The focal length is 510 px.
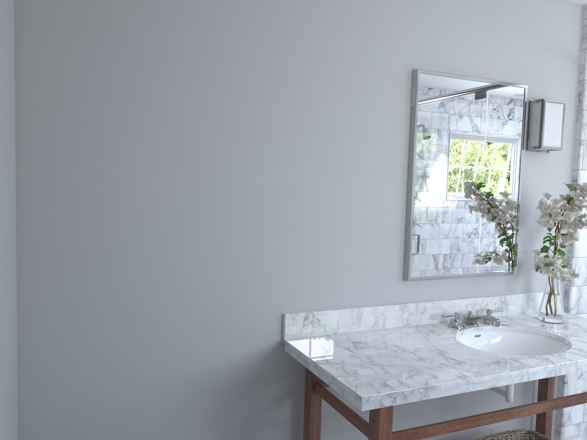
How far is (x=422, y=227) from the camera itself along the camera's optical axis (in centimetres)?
240

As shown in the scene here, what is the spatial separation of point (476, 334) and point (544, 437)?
60 cm

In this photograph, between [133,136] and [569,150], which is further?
[569,150]

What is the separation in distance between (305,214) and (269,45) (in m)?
0.71

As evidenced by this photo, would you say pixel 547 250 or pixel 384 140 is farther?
pixel 547 250

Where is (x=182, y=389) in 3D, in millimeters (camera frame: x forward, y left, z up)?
(2009, 441, -672)

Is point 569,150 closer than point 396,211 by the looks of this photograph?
No

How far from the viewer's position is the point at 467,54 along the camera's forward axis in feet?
8.07

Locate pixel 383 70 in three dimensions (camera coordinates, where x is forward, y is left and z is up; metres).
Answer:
(2.28, -0.40, 0.67)

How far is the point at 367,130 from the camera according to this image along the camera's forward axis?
2265 mm

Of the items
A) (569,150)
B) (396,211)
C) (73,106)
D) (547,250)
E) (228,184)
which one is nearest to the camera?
(73,106)

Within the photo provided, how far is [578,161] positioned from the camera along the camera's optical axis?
2.79 m

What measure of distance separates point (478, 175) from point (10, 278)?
2.06 m

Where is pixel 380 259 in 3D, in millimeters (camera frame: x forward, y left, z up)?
(2346, -403, -181)

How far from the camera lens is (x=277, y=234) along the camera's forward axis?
2.13m

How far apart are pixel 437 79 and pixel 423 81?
3.2 inches

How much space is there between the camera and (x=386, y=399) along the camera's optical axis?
1.64 meters

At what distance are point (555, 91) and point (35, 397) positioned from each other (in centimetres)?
282

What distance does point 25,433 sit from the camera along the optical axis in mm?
1791

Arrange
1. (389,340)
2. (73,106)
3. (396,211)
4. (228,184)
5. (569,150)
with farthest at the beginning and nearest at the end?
(569,150)
(396,211)
(389,340)
(228,184)
(73,106)

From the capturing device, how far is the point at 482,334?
2.46 meters

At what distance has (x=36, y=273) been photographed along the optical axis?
1.77 meters

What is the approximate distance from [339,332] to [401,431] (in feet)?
1.95
